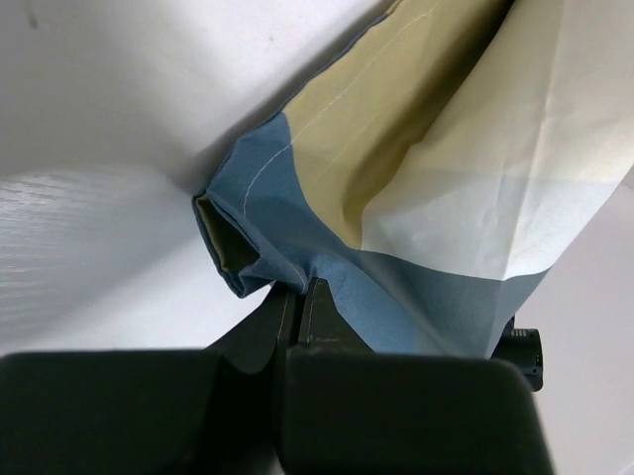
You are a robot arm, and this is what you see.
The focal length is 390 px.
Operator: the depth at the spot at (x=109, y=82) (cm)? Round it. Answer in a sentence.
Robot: From the viewpoint of this photo, the spot at (x=109, y=82) is 8 cm away.
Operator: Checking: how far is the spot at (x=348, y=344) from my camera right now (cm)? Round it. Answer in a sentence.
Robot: From the viewpoint of this photo, the spot at (x=348, y=344) is 8 cm away.
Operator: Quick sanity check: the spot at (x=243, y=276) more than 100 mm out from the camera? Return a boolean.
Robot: true
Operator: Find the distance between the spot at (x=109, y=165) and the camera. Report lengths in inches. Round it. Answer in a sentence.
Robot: The spot at (x=109, y=165) lies at roughly 4 in from the camera.
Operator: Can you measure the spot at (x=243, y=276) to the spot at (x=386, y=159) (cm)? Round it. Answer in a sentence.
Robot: Taking depth into account, the spot at (x=243, y=276) and the spot at (x=386, y=159) are 14 cm apart.
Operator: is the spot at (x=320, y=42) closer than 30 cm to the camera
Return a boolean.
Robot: true
